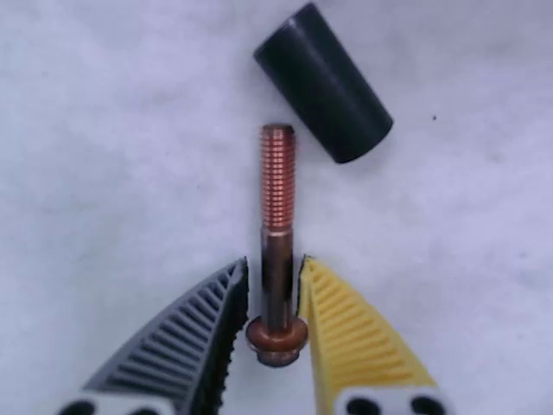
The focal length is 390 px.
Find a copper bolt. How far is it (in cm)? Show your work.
Pixel: (277, 335)
Edge pixels: (276, 124), (276, 366)
Apparent span = 366 - 124 = 242 px
Physical span ~ 7.4 cm
Distance from the camera = focal length * physical span / apparent span = 390 * 7.4 / 242 = 11.9 cm
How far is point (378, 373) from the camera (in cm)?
8.4
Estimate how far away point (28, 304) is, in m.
0.14
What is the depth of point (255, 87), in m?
0.11
